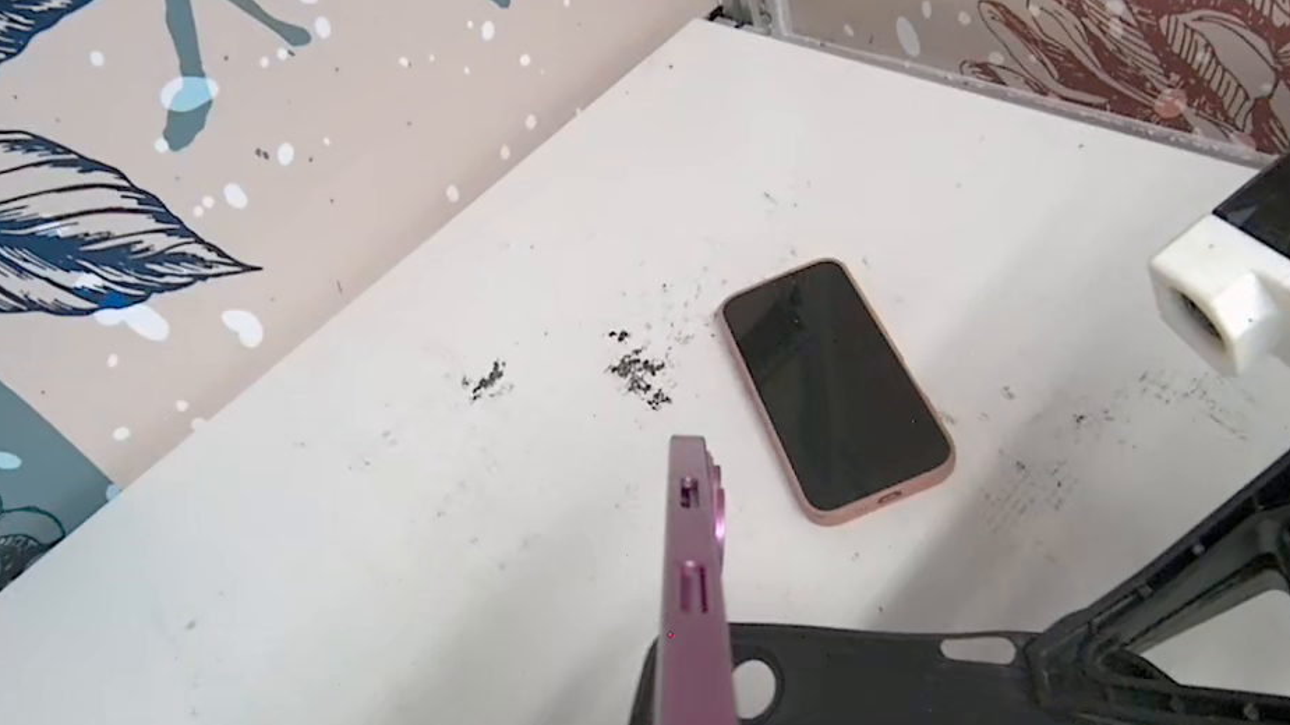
<question>Judging by the image, how wide do you think the bare phone at (858, 437) is? A rough figure will do.</question>
<answer>72mm</answer>
<question>What's the range from the camera to the bare phone at (858, 437)? A rough figure will do.</question>
<answer>443mm</answer>
